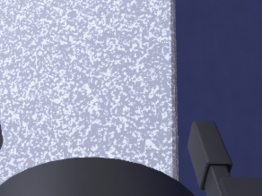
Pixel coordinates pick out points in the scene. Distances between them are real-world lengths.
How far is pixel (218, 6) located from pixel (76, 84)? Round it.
approx. 93 centimeters
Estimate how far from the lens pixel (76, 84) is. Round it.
approx. 25 centimeters
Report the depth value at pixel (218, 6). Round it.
approx. 109 centimeters
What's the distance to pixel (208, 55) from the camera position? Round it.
approx. 104 centimeters
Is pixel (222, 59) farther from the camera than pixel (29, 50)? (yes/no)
yes
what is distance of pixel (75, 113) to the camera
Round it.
approx. 24 centimeters
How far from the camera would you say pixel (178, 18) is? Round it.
approx. 110 centimeters
